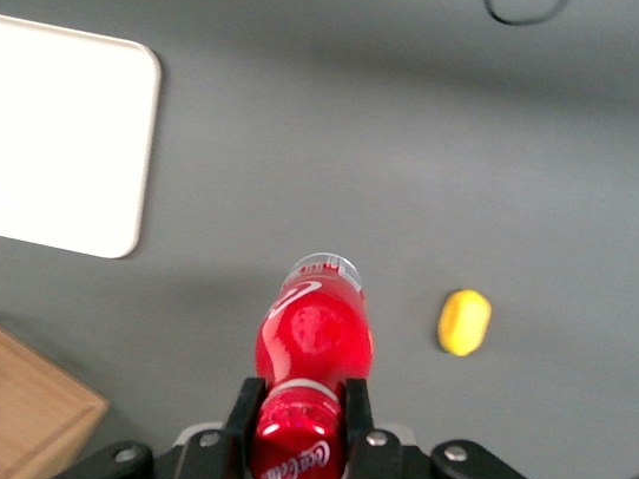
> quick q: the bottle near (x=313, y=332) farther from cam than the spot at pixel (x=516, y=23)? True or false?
false
